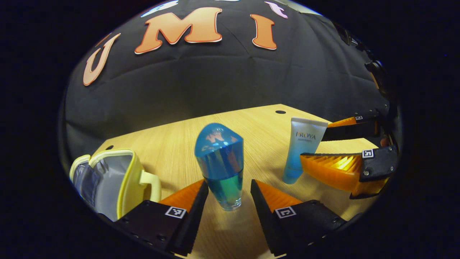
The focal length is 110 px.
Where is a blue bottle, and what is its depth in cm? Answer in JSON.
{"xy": [219, 164], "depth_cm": 8.6}
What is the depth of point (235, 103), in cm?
55.8
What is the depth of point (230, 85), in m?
0.493
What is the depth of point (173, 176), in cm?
20.6
